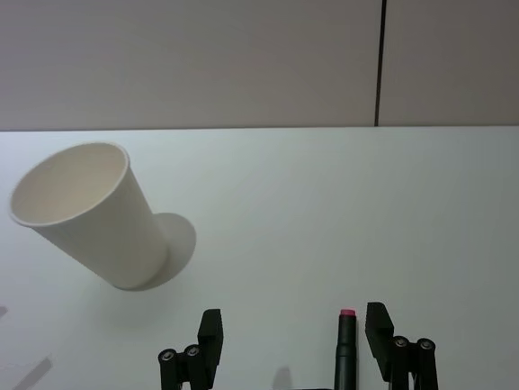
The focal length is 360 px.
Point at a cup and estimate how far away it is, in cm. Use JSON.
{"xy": [81, 198], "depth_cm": 30.7}
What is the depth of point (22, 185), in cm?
27.0
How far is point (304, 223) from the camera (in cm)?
35.5
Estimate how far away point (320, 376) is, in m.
0.263
